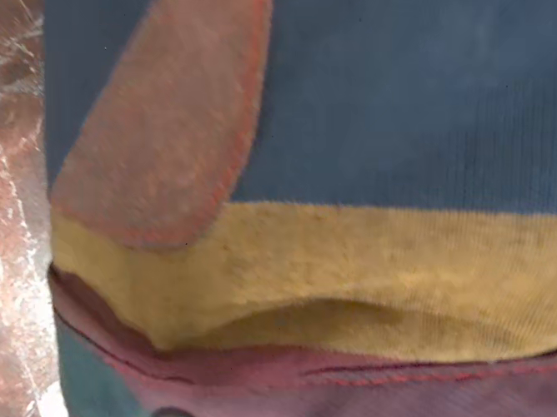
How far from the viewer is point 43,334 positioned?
0.604ft

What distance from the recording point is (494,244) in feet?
0.352

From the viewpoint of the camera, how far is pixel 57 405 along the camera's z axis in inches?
7.57

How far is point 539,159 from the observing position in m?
0.101

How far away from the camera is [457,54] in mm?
97

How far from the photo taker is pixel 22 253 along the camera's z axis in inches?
6.86
